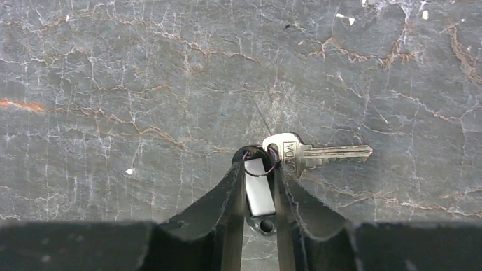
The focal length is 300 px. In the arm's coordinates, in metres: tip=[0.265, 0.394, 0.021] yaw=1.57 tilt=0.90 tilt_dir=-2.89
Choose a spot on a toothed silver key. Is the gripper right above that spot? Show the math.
Toothed silver key: pixel (302, 157)
Spot straight below the gripper: (264, 166)
Gap right in the image ≈ 0.020 m
Gap up in the image ≈ 0.005 m
Image right, in the arm's axes = (cos(yaw), sin(yaw)) = (cos(1.57), sin(1.57)) = (0.001, 1.000)
Image up, in the arm's axes = (-sin(yaw), cos(yaw)) = (-1.000, 0.001)
Move = gap right × image right + gap up × image up = 0.020 × (0.001, 1.000) + 0.005 × (-1.000, 0.001) = (-0.005, 0.020) m
Target = tip + move = (0.265, 0.394) + (-0.005, 0.020) = (0.260, 0.414) m
Length of the move = √((-0.005)² + 0.020²) = 0.021 m
Lined up (within 0.02 m)? 0.021 ≥ 0.02, so no
